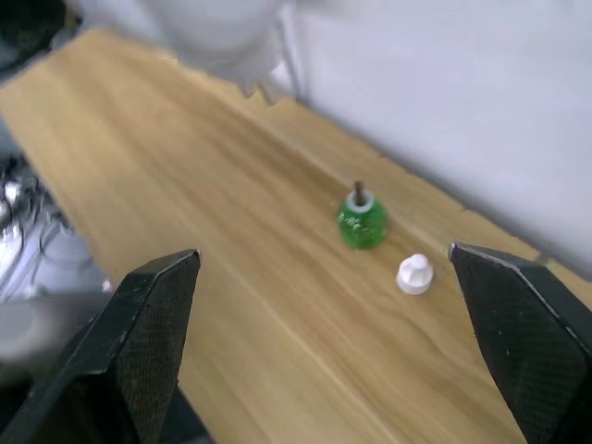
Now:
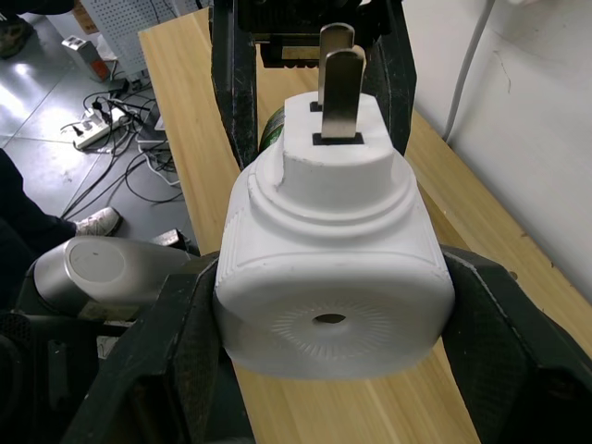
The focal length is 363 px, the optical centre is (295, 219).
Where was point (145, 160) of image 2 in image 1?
[59, 229]
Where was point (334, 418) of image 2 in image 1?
[260, 367]
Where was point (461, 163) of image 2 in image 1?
[314, 115]
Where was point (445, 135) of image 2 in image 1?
[297, 98]
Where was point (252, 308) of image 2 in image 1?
moved
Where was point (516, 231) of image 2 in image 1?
[373, 155]
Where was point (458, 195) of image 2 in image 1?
[318, 142]
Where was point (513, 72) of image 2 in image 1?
[317, 23]
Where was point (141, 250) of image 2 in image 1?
[50, 299]
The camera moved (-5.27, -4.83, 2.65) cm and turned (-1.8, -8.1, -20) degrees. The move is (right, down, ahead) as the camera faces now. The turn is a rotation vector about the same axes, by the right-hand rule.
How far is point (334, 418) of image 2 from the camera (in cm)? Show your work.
In image 1: (260, 367)
Lens distortion: small
Without the rotation = (260, 367) rotated by (1.8, 8.1, 20) degrees = (265, 341)
Shift in y = 341 - 418 = -77 px
Pixels from centre = 341 - 219 = 122 px
Depth = (focal length * move down - pixels from centre * move ahead) / shift = (363 * (-4.83) - 122 * 2.65) / (-77) = (-1753.29 - 323.3) / (-77) = -2076.59 / (-77) = 27.0 cm
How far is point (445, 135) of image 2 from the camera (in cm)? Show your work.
In image 1: (297, 98)
Lens distortion: small
Without the rotation = (297, 98) rotated by (1.8, 8.1, 20) degrees = (393, 100)
Shift in x = 393 - 445 = -52 px
Pixels from centre = 393 - 295 = 98 px
Depth = (focal length * move right - pixels from centre * move ahead) / shift = (363 * (-5.27) - 98 * 2.65) / (-52) = (-1913.01 - 259.7) / (-52) = -2172.71 / (-52) = 41.8 cm
